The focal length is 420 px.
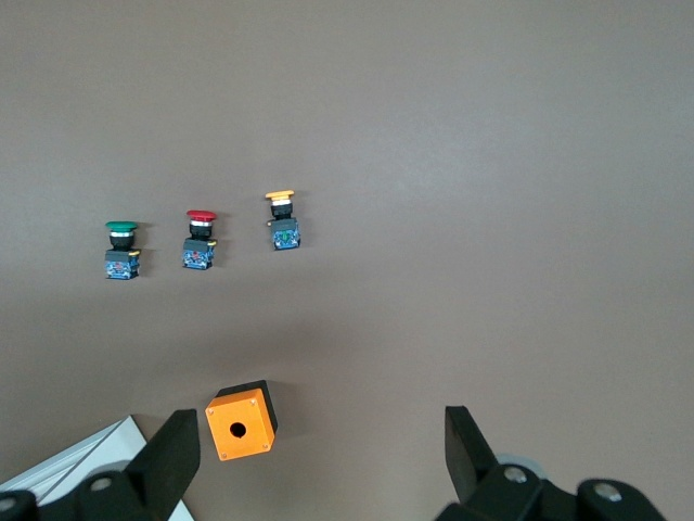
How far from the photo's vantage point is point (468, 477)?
11.9 cm

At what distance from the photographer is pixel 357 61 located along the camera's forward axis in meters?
0.562

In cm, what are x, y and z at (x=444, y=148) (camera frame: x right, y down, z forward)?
(13.0, -15.7, 57.7)

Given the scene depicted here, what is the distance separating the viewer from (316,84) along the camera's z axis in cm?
56.7

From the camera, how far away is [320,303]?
60.6 centimetres

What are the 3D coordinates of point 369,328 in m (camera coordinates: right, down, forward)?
(0.029, 0.096, 0.610)

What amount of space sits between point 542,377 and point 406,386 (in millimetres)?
202

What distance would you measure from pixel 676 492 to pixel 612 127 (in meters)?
0.557

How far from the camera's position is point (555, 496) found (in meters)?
0.103

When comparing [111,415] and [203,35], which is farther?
[111,415]

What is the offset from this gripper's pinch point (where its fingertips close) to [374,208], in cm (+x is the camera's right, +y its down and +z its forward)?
(4.6, -13.4, 42.5)

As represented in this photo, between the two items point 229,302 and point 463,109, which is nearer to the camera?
point 463,109

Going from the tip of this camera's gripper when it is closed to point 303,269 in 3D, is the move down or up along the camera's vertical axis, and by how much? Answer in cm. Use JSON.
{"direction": "up", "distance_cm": 4.9}

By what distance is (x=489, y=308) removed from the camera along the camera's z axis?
605mm

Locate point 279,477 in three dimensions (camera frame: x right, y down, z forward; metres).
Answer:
(-0.108, 0.329, 0.639)

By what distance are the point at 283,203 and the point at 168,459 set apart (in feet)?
1.505

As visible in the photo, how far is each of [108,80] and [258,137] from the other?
0.712 feet

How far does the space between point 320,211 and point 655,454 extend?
0.622 metres

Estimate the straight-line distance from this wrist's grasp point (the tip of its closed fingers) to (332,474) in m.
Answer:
0.544

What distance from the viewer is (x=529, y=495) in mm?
96

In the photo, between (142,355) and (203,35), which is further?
(142,355)

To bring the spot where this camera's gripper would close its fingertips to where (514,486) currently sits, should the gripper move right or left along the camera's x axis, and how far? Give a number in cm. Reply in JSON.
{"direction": "right", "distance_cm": 5.0}

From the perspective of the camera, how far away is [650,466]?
0.632 metres

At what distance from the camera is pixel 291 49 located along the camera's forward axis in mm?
561

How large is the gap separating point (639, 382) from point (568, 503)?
25.63 inches
